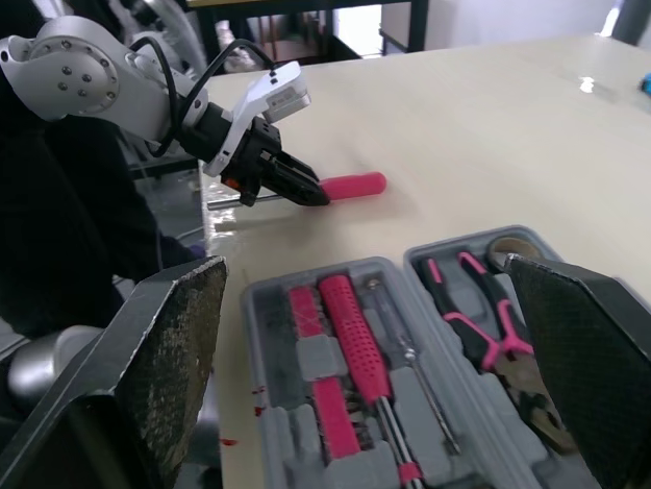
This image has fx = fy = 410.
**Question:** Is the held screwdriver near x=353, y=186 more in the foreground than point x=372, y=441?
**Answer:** Nope

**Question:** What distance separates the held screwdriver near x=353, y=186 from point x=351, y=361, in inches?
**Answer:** 7.6 in

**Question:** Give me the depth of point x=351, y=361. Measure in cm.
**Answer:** 25.2 cm

